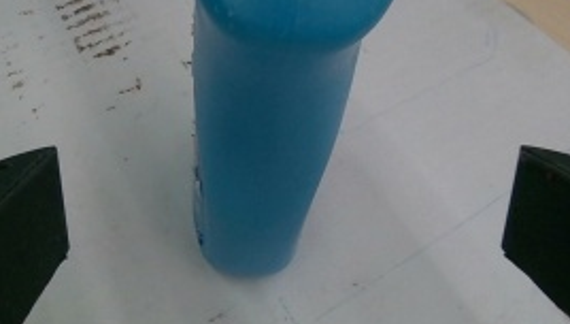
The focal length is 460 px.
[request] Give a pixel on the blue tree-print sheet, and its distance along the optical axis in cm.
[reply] no blue tree-print sheet in view
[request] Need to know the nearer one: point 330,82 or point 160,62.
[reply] point 330,82
